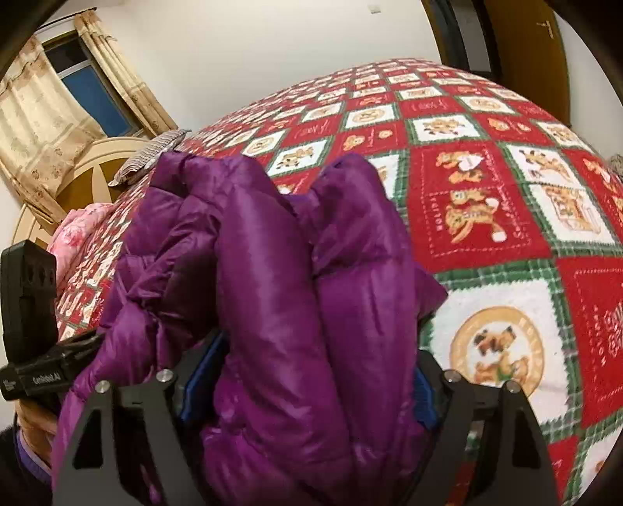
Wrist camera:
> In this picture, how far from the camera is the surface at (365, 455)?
It's roughly 6.2 cm from the lens.
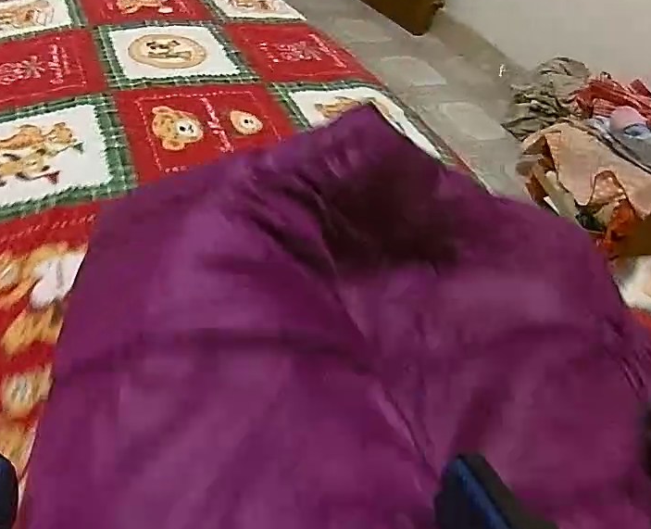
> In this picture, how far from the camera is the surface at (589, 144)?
It's roughly 151.9 cm from the lens.
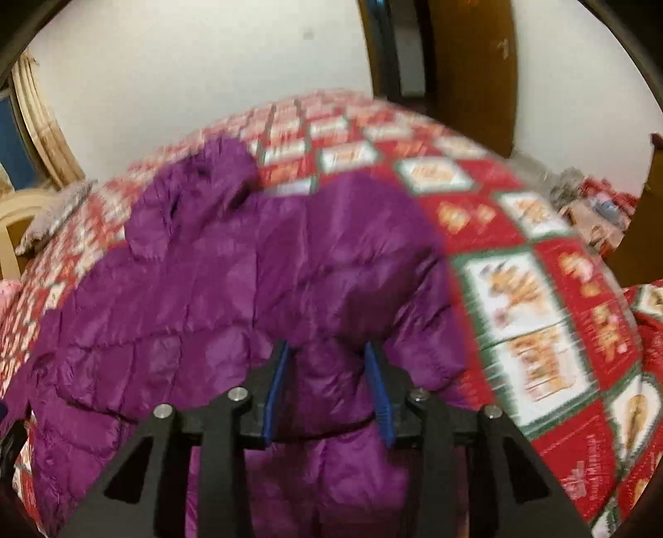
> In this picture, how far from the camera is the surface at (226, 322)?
It's roughly 19.4 cm from the lens.
